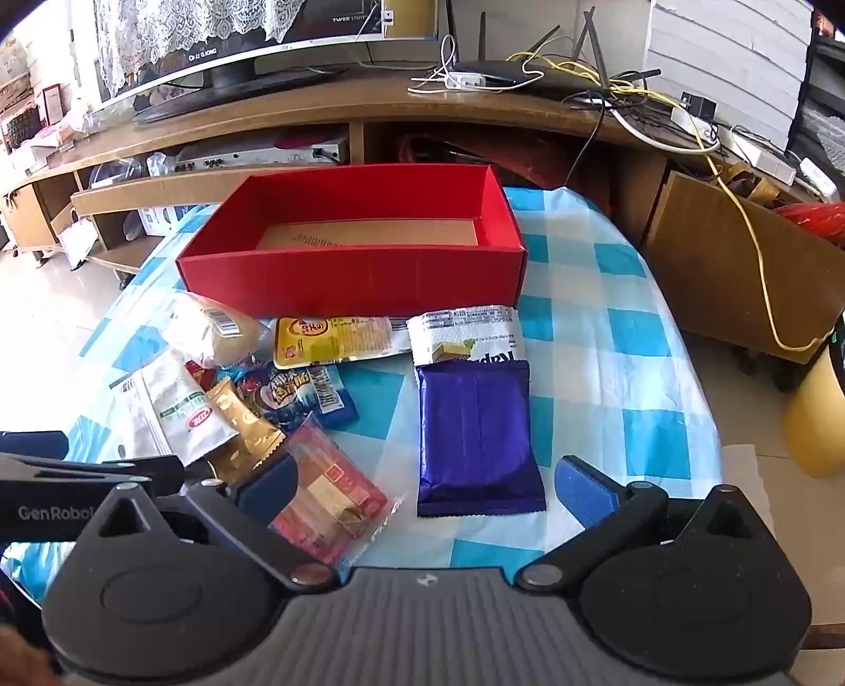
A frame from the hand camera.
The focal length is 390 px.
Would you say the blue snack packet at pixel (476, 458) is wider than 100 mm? no
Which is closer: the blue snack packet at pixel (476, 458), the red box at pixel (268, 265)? the blue snack packet
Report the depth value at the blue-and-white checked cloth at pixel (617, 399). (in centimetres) 27.1 cm
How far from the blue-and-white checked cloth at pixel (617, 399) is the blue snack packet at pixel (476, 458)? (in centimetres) 12.5 cm
